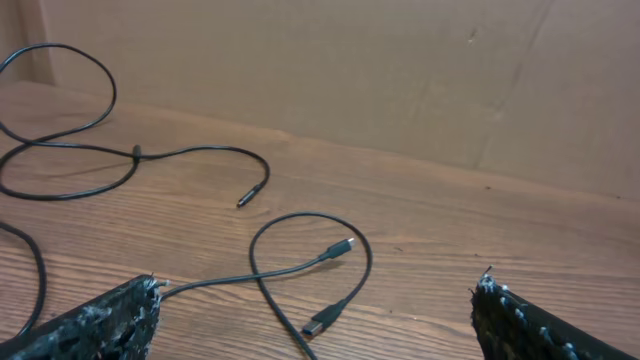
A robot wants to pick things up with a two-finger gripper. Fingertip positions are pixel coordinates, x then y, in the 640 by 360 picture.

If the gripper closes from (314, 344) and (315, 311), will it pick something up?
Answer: No

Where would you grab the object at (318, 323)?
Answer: [[307, 312], [330, 335]]

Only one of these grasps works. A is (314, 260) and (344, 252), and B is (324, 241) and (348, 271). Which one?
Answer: B

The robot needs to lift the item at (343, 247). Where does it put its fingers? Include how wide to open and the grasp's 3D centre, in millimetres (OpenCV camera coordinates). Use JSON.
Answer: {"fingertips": [[322, 247], [335, 267]], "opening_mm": 31, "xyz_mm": [8, 81, 343]}

